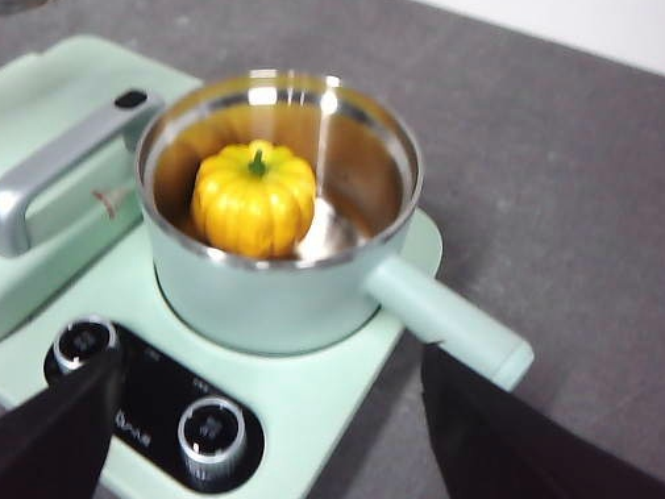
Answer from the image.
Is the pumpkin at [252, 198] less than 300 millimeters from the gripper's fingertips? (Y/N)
Y
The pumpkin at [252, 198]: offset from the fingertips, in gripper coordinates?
left by 10 millimeters / down by 41 millimeters / forward by 230 millimeters
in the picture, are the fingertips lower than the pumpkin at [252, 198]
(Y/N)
Y
